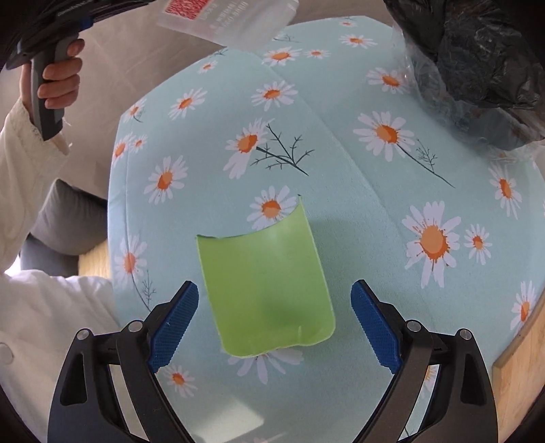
<question>What's the distance from my viewpoint to pixel (x=439, y=168)?
a: 13.9 cm b: 27.2 cm c: 19.4 cm</question>
<answer>a</answer>
<question>If you measured from the camera, would pixel (x=281, y=121) or pixel (x=432, y=240) be closer?
a: pixel (x=281, y=121) b: pixel (x=432, y=240)</question>
<answer>b</answer>
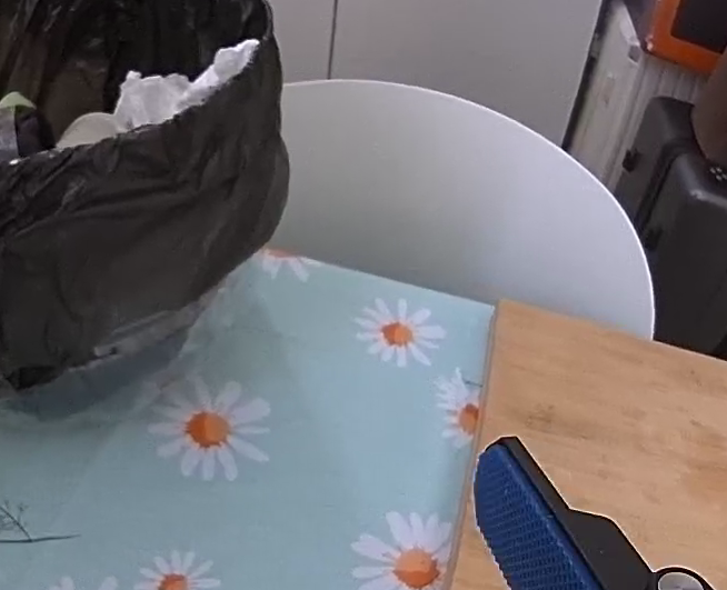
<question>What's the distance from my viewpoint to pixel (x=131, y=187)?
a: 10.4 cm b: 4.7 cm c: 22.7 cm</question>
<answer>c</answer>
<question>If you measured from the camera, would pixel (x=329, y=36) or pixel (x=250, y=161) be closer?
a: pixel (x=250, y=161) b: pixel (x=329, y=36)</question>
<answer>a</answer>
